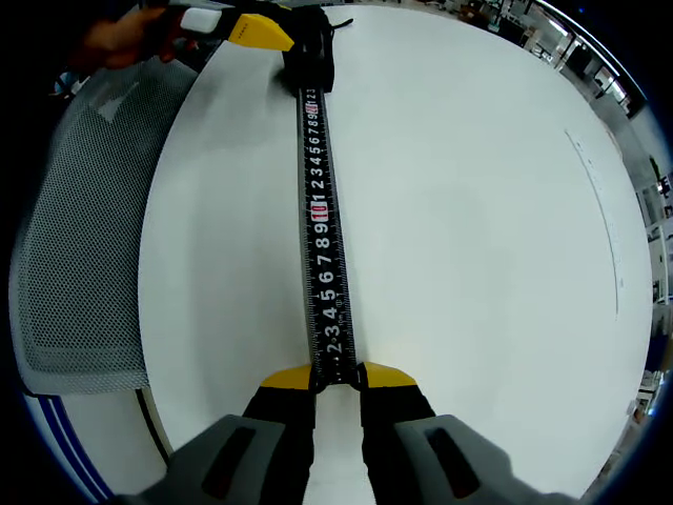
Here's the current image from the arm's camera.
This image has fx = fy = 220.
Question: Where along the depth axis is the spot at (527, 225), counting from the camera? Tell me briefly.
Answer: About 0.139 m from the camera.

Question: Where along the depth axis is the spot at (472, 239), counting from the camera? Tell me briefly.
Answer: About 0.138 m from the camera.

Question: Where along the depth axis is the blade at (321, 242), counting from the camera? Tell me briefly.
Answer: About 0.125 m from the camera.

